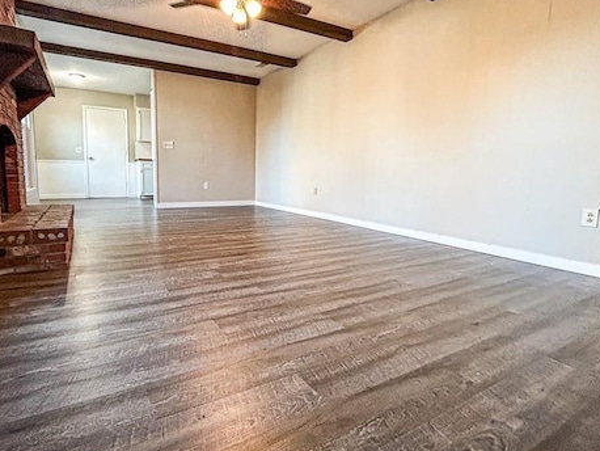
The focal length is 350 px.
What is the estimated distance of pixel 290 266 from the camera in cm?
280

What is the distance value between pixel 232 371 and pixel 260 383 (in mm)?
128

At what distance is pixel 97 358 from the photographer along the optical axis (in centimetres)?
135

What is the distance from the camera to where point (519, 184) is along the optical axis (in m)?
3.24

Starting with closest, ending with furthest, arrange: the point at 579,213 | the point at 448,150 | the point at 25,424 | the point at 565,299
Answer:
the point at 25,424
the point at 565,299
the point at 579,213
the point at 448,150

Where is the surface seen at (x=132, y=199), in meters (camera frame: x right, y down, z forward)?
(-3.92, -0.61, 7.92)

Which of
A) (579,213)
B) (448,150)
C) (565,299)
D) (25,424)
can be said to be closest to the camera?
(25,424)

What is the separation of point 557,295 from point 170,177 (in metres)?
6.01

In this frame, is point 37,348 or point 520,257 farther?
point 520,257

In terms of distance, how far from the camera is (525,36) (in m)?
3.08

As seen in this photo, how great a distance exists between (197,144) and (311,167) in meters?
2.46

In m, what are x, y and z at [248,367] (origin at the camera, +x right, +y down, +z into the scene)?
(-0.20, 0.54, 1.36)

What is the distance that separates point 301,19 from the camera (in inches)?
169

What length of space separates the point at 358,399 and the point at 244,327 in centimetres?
68

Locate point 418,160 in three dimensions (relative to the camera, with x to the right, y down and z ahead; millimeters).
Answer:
(1314, -744, 4078)

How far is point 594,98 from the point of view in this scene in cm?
276

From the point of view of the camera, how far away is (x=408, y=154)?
4.19m

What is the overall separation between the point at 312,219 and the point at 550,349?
159 inches

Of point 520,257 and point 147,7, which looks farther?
point 147,7

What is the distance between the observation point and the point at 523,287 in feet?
8.21

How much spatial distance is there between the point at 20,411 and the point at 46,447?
0.22m

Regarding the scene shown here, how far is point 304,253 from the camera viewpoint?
3.27 metres

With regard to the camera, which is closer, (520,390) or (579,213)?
(520,390)
